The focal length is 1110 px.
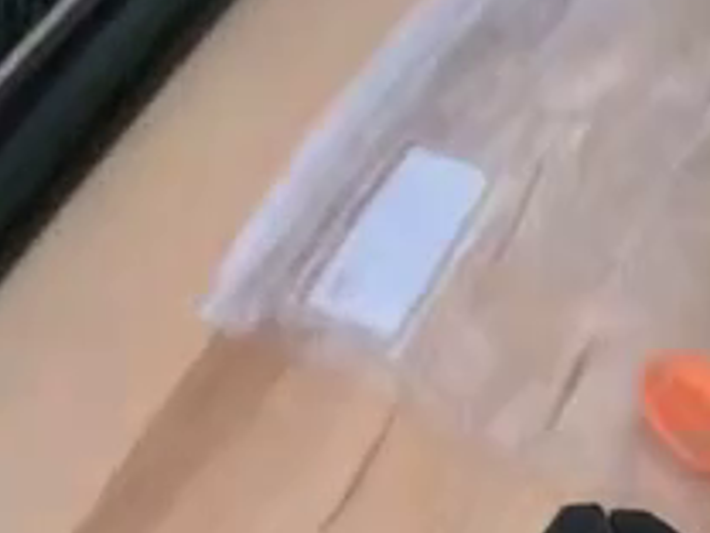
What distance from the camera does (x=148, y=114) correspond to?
0.933ft

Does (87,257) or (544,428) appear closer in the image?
(544,428)

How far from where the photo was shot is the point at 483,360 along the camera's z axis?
229 millimetres

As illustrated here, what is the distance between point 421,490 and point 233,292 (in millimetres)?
64

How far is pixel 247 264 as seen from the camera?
25.2 cm

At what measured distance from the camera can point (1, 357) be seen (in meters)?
0.251

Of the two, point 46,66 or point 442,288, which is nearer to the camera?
point 442,288

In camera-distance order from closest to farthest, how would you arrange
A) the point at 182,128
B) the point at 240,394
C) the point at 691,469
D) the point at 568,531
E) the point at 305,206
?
1. the point at 568,531
2. the point at 691,469
3. the point at 240,394
4. the point at 305,206
5. the point at 182,128

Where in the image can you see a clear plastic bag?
[544,193]

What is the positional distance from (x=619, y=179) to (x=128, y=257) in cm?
11.2

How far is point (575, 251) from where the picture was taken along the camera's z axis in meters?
0.239

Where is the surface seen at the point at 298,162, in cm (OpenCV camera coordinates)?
(-1.2, -2.4, 26.6)

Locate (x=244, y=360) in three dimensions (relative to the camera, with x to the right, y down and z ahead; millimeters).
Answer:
(-23, 20, 239)

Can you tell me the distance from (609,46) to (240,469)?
0.136 m

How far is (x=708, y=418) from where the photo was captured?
0.202m

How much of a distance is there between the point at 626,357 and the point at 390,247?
0.058 m

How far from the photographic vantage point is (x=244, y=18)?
0.298 meters

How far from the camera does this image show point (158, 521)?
0.728 feet
